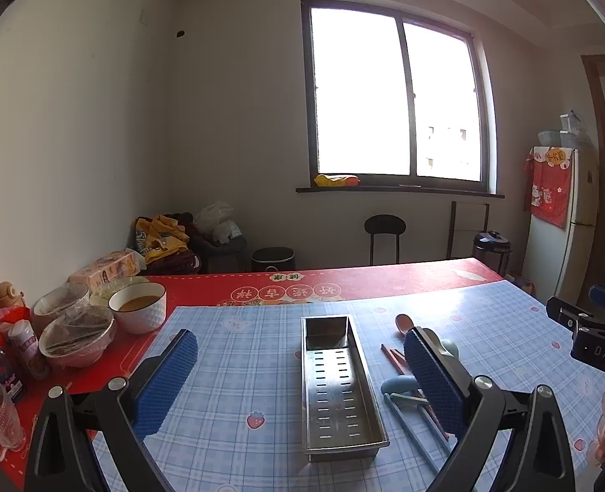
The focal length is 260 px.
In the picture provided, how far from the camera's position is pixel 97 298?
1.792 feet

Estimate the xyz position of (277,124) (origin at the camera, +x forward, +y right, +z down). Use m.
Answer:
(1.333, -0.141, -0.692)

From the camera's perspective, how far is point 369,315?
0.535 metres

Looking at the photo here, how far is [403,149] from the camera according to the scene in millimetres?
1532

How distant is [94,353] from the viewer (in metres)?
0.331

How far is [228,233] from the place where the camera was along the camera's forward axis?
1229 millimetres

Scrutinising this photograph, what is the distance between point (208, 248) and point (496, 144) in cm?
206.6

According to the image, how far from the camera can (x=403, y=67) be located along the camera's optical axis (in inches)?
53.37

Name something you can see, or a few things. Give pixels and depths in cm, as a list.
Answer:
- long perforated steel utensil tray (337,379): 36.0 cm

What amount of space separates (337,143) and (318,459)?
5.174ft

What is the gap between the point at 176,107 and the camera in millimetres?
1242

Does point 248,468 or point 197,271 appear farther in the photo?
point 197,271

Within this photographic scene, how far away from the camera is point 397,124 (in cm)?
148.4

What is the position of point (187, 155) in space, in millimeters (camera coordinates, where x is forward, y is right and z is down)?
(1326, -669, -536)

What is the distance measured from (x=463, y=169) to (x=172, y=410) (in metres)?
2.101

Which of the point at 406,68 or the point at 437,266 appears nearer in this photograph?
the point at 437,266

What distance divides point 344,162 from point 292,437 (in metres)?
1.522

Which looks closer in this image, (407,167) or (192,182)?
(192,182)
